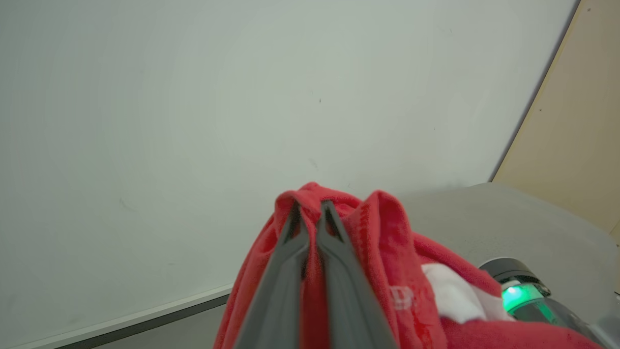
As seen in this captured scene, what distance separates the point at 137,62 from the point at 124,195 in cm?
23.8

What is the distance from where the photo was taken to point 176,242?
0.550 m

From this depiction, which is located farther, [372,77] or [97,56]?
[372,77]

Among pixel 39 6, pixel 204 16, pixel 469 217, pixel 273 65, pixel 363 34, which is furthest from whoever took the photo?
pixel 469 217

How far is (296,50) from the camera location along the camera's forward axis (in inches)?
21.07

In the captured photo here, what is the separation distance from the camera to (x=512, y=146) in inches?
47.38

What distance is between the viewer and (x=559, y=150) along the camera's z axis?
1.035 meters

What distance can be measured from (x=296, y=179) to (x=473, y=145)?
100.4 centimetres

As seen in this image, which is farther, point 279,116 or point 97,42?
point 279,116

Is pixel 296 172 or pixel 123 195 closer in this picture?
pixel 123 195

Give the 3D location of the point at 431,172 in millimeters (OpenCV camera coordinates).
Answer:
(530, -8, 1090)

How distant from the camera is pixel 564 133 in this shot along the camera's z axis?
102.0 cm

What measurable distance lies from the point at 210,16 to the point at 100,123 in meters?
0.255

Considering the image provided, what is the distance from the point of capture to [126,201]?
17.99 inches

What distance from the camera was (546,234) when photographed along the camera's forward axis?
727mm

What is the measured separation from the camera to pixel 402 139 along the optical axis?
0.872 metres

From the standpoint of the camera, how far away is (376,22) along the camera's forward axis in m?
0.619

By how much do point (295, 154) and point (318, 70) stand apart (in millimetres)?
204

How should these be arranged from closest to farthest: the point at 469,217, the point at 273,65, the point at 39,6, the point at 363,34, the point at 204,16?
the point at 39,6 < the point at 204,16 < the point at 273,65 < the point at 363,34 < the point at 469,217

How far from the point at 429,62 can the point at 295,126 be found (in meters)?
0.499

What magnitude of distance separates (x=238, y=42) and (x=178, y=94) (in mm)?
146

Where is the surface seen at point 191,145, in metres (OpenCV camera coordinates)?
(-0.234, -0.058, 0.488)

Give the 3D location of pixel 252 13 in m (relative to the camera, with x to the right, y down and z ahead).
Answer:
(-0.106, -0.295, 0.459)
